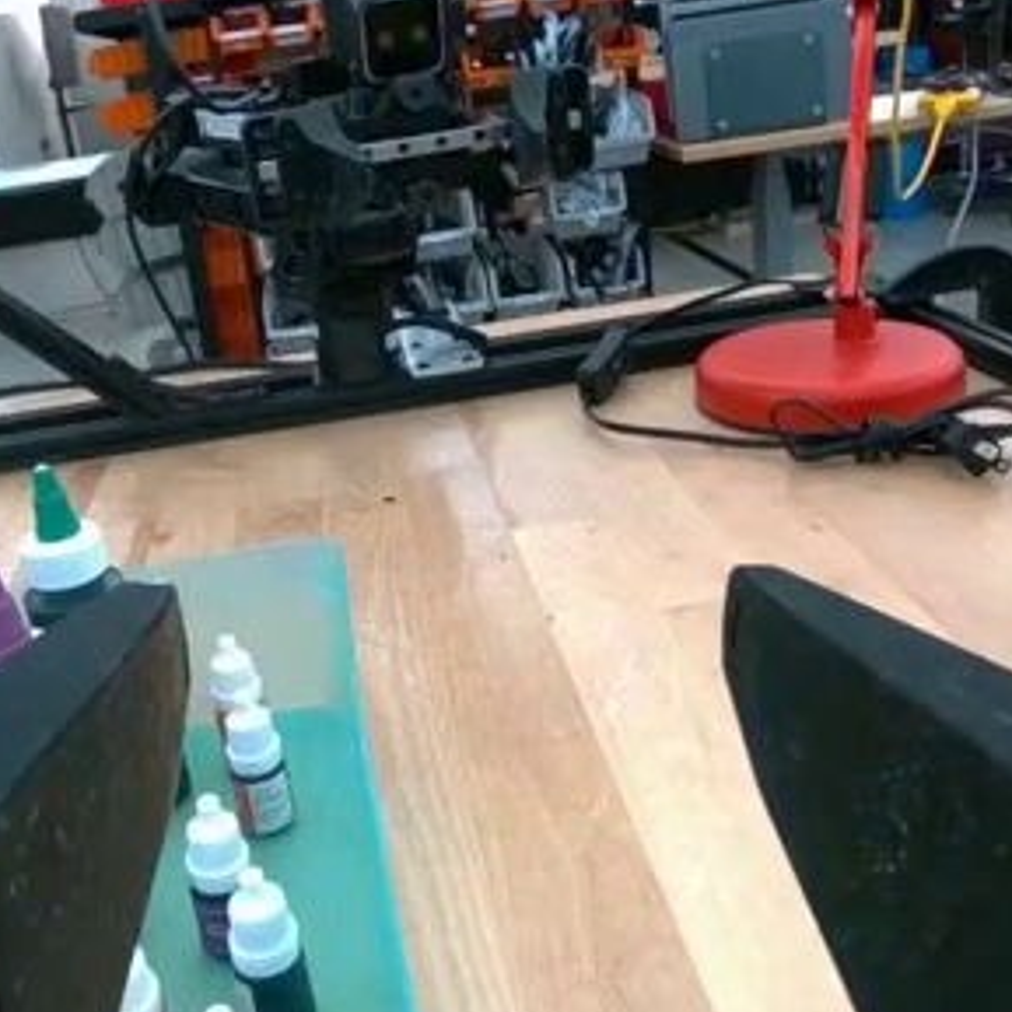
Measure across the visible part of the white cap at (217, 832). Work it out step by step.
Actual size ~ 2.6 cm
Edge pixels: (217, 796), (217, 894)
Size in pixels = 894 - 796 = 98 px
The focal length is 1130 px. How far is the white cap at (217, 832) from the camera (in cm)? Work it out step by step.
Depth = focal length * actual size / size in pixels = 1130 * 2.6 / 98 = 30.0 cm
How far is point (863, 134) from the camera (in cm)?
65.1
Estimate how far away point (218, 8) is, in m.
2.377
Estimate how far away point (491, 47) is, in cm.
215.6
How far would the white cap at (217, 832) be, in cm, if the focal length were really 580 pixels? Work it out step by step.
Depth = focal length * actual size / size in pixels = 580 * 2.6 / 98 = 15.4 cm
